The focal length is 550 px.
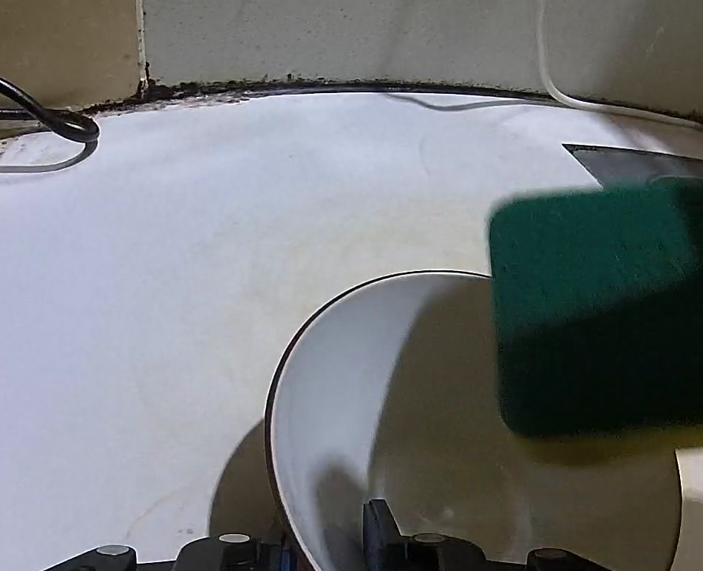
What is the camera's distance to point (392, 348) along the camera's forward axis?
169mm

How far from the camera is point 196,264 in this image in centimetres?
24.2

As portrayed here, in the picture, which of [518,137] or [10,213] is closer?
[10,213]

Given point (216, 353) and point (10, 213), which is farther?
point (10, 213)

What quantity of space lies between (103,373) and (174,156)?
152mm

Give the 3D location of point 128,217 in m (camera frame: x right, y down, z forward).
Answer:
(-0.109, -0.037, 0.259)

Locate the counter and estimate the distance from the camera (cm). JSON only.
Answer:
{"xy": [116, 274], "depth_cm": 23.1}

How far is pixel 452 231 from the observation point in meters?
0.286

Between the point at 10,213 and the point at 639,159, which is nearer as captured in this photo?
the point at 10,213

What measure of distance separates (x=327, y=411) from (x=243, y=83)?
28.1 cm

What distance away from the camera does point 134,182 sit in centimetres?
28.0

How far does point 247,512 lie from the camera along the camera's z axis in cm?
16.6

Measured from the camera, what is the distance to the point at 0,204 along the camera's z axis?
0.844 ft

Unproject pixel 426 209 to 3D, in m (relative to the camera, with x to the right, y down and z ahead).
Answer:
(0.040, -0.042, 0.296)

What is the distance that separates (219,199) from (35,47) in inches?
6.51

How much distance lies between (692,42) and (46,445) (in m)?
0.600

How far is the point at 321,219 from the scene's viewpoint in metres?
0.277

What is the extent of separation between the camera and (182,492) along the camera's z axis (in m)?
0.167
